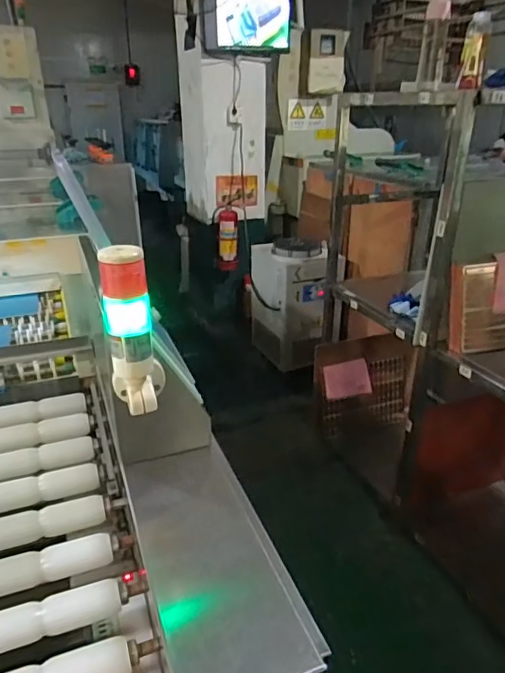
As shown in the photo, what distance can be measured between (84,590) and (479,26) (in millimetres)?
1596

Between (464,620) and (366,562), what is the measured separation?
0.367 metres

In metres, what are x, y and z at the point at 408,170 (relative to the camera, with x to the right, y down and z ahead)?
(0.775, -0.822, 2.524)

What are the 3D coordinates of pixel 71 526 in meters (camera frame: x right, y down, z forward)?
(-0.266, 0.280, 0.736)

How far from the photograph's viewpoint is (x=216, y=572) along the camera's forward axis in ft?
1.876

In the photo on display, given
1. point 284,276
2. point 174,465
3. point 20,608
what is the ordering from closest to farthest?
point 20,608, point 174,465, point 284,276

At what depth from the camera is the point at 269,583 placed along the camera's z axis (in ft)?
1.811

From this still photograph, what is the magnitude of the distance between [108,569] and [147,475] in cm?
18.3

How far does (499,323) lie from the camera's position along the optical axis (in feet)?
5.497

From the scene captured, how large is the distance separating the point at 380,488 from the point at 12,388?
1.605 metres

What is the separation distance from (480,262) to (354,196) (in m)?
1.364

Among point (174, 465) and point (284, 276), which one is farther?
point (284, 276)

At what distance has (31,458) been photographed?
858 mm

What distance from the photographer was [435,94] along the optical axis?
1.457 meters

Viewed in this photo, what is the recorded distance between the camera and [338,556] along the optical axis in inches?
74.76

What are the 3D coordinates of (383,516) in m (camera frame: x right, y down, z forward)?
(0.534, 0.734, 2.040)

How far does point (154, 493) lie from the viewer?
684 mm

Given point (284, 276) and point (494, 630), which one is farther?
point (284, 276)

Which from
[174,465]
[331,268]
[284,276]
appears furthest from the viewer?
[284,276]

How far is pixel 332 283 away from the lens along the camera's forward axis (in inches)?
86.60

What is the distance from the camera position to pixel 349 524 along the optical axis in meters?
2.011

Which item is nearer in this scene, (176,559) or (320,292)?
(176,559)

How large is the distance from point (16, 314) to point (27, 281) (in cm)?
16.1
